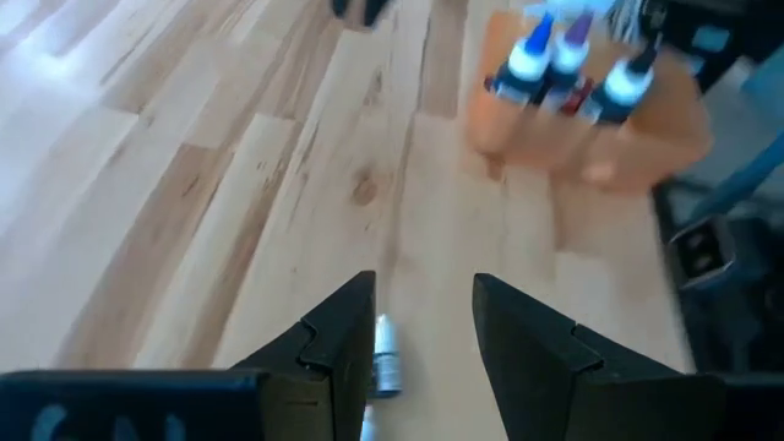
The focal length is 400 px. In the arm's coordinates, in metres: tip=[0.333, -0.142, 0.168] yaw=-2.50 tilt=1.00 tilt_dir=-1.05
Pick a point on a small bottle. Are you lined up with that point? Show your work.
Small bottle: at (385, 370)
Where the gripper would land if lowered straight down: (365, 413)
Offset right in the picture ≈ 0.008 m
Offset up in the picture ≈ 0.019 m
Picture right, in the arm's axes = (cos(yaw), sin(yaw)) = (cos(-2.50), sin(-2.50)) = (-0.801, -0.598)
Picture up, in the arm's axes = (-sin(yaw), cos(yaw)) = (0.598, -0.801)
Move = offset right × picture right + offset up × picture up = 0.008 × (-0.801, -0.598) + 0.019 × (0.598, -0.801) = (0.005, -0.020) m
New position = tip + move = (0.333, -0.142) + (0.005, -0.020) = (0.338, -0.162) m
Length of the move = √(0.005² + (-0.020)²) = 0.021 m
Lined up (within 0.02 m)? 0.021 ≥ 0.02, so no
